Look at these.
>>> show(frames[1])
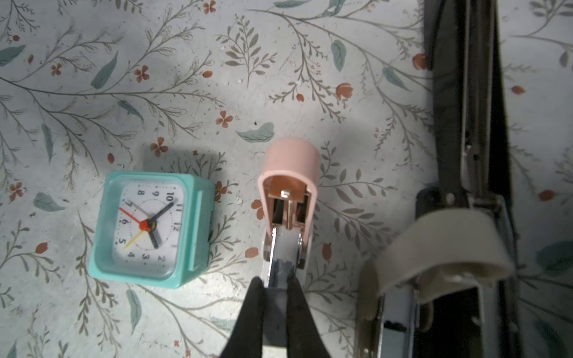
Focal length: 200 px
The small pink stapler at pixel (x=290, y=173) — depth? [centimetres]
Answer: ~6.6 cm
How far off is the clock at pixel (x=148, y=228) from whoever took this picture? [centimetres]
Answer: ~11.7 cm
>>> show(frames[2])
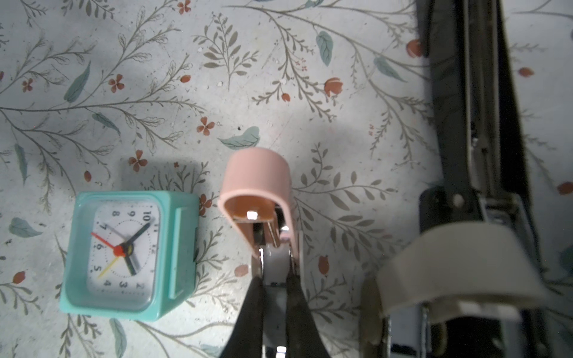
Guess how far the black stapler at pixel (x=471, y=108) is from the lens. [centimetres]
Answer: ~9.1 cm
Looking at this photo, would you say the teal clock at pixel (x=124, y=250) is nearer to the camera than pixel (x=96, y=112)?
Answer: Yep
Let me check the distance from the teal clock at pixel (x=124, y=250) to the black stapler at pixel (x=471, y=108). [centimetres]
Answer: ~18.3 cm
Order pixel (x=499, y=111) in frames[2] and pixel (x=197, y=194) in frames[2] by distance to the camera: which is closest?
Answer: Pixel (x=499, y=111) in frames[2]
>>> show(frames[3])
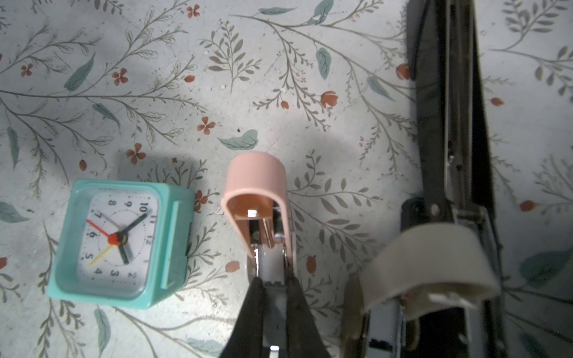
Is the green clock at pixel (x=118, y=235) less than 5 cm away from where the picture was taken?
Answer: Nope
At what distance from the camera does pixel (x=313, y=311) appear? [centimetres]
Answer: ~11.8 cm
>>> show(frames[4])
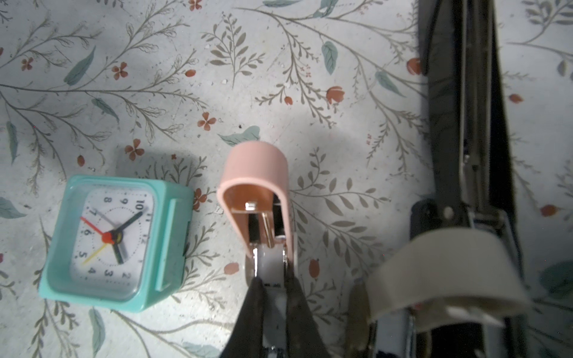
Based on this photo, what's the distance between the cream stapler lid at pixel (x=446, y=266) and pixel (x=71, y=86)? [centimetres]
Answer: ~24.6 cm
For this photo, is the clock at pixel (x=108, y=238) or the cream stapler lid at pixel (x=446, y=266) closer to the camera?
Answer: The cream stapler lid
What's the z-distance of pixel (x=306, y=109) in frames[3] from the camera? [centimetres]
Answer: ~13.9 cm
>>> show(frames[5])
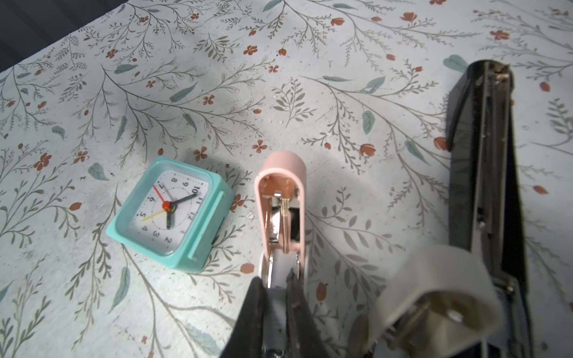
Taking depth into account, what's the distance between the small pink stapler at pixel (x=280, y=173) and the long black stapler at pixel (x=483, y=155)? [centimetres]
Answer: ~12.3 cm
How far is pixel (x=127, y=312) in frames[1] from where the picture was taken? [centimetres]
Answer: ~14.1 cm
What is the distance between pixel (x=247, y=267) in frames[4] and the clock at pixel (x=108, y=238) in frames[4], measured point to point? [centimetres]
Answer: ~7.3 cm
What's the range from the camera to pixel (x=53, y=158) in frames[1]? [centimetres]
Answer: ~16.7 cm
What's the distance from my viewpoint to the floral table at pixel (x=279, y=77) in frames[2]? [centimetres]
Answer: ~13.4 cm
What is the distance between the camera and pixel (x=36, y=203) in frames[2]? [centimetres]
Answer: ~15.3 cm
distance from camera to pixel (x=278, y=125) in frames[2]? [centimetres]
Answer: ~13.0 cm
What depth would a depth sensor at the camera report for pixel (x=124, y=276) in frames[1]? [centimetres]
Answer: ~11.1 cm
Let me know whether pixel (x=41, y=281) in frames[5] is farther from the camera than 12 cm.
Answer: Yep
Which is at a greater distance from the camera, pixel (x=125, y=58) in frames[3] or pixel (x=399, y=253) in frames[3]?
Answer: Pixel (x=125, y=58) in frames[3]
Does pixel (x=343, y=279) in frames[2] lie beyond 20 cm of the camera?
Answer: Nope
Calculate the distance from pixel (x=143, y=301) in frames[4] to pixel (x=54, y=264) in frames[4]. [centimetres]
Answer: ~5.5 cm
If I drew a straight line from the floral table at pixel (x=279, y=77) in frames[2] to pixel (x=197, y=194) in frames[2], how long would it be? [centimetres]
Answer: ~9.1 cm
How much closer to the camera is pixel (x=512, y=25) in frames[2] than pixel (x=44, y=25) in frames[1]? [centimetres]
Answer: 7.3 cm
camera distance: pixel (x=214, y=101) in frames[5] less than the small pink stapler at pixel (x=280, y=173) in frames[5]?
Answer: Nope
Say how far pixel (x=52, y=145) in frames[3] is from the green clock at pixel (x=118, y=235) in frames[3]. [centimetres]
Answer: ~11.1 cm
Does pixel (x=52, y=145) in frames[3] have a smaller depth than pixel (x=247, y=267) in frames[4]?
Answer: Nope
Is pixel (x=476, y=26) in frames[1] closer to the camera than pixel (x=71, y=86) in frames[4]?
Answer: Yep
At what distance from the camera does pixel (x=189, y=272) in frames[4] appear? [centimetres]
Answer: ~12.3 cm
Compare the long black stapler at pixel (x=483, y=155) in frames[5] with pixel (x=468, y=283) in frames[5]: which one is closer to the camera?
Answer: Pixel (x=468, y=283) in frames[5]
